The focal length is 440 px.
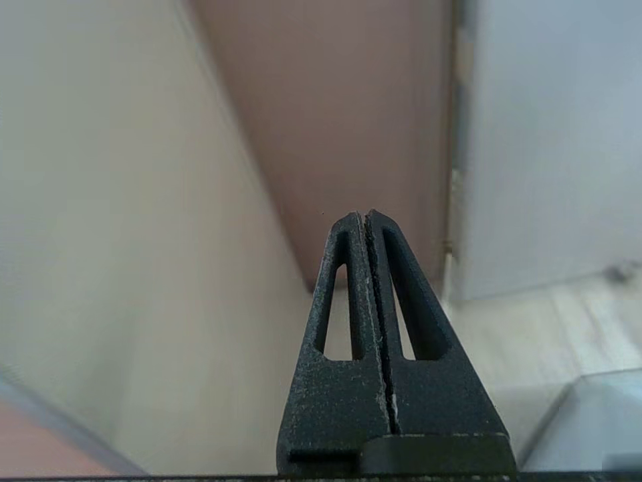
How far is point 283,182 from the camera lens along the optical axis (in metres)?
0.729

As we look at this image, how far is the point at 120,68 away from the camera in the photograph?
0.966 feet

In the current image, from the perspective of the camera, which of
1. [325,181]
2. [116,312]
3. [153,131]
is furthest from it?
[325,181]

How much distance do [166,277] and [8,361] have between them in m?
0.143

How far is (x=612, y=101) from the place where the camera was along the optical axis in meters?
0.532

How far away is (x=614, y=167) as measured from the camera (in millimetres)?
617

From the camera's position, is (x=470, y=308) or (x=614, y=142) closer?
(x=614, y=142)

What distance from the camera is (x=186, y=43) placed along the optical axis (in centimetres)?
41.5

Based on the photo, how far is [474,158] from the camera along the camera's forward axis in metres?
0.589

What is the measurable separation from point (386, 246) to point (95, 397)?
0.641ft

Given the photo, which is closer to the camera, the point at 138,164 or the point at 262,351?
the point at 138,164

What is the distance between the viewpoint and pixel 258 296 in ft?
1.732

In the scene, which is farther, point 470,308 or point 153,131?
point 470,308

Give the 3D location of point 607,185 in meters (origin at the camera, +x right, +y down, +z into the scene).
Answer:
(0.431, -0.084, 0.644)

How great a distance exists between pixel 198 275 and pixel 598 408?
1.604 feet

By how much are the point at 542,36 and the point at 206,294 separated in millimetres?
443

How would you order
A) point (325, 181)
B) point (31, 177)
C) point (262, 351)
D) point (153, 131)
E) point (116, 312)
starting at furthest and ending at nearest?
point (325, 181) > point (262, 351) > point (153, 131) > point (116, 312) > point (31, 177)

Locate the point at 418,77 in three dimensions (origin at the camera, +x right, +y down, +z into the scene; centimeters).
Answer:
(13.2, -22.2, 58.9)

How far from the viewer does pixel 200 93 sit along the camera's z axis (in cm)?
42.9

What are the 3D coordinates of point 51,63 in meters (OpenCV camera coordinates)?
(-0.143, -0.094, 0.230)

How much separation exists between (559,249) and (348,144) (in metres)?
0.421

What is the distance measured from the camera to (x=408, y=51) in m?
0.563

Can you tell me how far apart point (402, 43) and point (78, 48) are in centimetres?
41.4
